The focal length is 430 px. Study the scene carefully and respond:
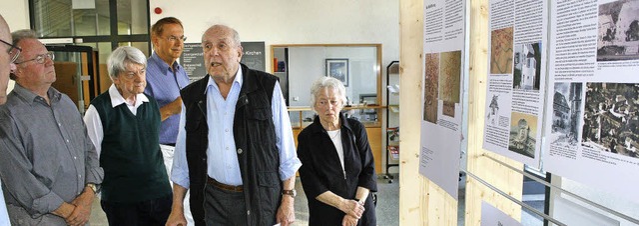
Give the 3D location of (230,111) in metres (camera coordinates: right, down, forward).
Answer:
(-0.40, -0.01, 1.92)

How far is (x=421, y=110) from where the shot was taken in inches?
89.3

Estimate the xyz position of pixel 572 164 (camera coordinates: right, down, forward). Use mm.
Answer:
(721, 146, 1235)

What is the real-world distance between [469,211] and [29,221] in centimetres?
198

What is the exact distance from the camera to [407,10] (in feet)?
8.06

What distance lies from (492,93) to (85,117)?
1952mm

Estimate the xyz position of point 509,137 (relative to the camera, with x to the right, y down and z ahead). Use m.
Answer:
(0.67, 0.09, 1.52)

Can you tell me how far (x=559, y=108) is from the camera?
1.27 meters

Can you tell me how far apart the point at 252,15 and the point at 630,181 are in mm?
5896

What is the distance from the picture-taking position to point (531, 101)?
1393 millimetres

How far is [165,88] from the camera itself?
8.73ft

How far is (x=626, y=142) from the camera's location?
1.07 meters

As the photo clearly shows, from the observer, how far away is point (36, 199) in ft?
5.78

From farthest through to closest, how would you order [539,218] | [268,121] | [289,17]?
[289,17], [539,218], [268,121]

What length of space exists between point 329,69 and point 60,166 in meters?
5.03

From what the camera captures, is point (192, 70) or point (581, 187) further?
point (192, 70)

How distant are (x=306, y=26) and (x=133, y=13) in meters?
2.71

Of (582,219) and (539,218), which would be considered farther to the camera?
(539,218)

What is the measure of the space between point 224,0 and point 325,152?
4.67 meters

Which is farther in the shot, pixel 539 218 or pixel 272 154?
pixel 539 218

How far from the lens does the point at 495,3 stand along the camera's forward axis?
1.60m

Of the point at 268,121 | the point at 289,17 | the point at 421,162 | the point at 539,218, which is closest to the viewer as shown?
the point at 268,121

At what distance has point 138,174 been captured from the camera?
2.28 m
